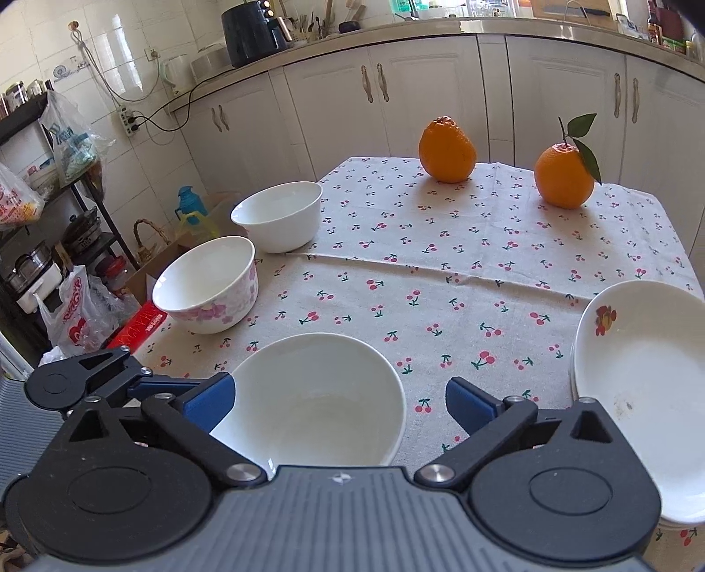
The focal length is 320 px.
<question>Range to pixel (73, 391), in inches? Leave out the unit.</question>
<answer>5</answer>
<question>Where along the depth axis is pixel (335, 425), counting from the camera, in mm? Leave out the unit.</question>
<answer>173</answer>
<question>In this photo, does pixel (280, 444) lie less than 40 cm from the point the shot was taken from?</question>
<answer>Yes</answer>
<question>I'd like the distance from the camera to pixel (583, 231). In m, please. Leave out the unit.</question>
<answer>0.30</answer>
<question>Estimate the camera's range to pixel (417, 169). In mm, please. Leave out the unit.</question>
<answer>485</answer>
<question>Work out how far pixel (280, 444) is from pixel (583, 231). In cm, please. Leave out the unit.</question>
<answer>37</answer>
